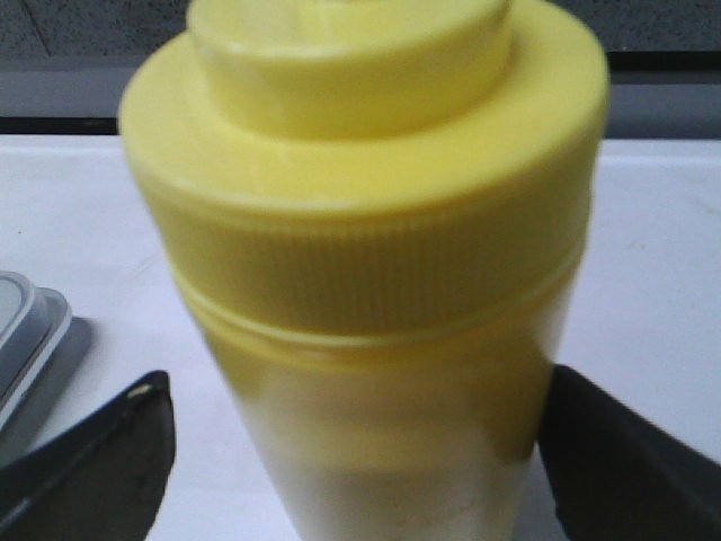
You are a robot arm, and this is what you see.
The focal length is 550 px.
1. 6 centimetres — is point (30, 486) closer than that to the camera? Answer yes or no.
no
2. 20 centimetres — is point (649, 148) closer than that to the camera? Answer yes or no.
no
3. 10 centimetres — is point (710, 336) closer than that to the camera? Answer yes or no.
no
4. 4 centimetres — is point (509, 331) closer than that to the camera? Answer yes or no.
no
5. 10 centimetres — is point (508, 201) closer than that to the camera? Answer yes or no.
yes
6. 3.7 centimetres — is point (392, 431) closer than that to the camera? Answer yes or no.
no
